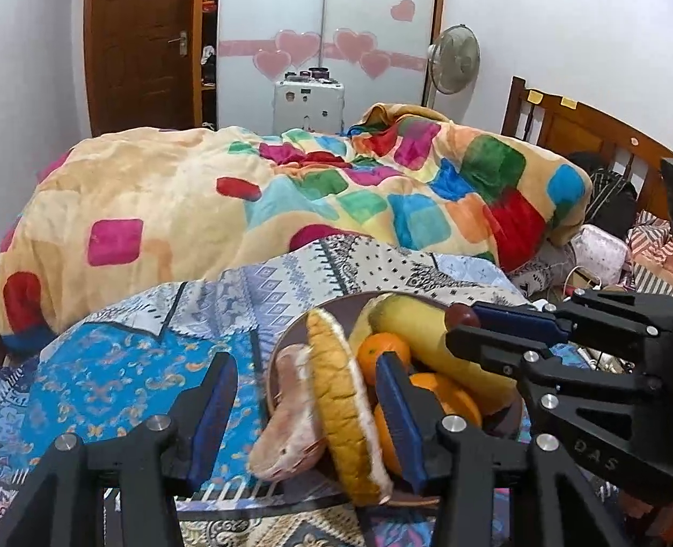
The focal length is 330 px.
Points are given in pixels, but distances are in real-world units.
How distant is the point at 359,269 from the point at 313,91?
1391 mm

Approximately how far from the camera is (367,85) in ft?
6.078

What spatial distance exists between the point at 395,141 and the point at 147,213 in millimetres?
742

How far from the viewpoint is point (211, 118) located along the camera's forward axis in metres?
1.744

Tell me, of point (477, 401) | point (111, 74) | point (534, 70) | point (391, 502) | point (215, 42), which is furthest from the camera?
point (111, 74)

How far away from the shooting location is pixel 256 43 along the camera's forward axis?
1520 mm

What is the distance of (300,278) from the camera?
0.408m

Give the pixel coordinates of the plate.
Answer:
[290, 338]

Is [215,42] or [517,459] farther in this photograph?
[215,42]

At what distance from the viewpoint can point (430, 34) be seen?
1.730 m

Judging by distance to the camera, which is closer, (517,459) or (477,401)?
(517,459)

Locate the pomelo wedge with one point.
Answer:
(339, 408)

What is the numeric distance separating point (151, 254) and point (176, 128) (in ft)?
7.214

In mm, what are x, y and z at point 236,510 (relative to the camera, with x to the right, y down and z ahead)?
(-57, 143, 154)

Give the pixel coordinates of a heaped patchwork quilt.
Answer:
(306, 198)

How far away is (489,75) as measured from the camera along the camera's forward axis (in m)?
1.483

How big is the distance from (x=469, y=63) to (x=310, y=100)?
91.5cm

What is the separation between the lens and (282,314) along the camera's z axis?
0.391m

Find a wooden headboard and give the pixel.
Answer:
(590, 133)

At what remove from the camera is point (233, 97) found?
166.7 centimetres

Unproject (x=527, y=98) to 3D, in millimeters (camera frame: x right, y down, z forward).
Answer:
(966, -855, 1262)
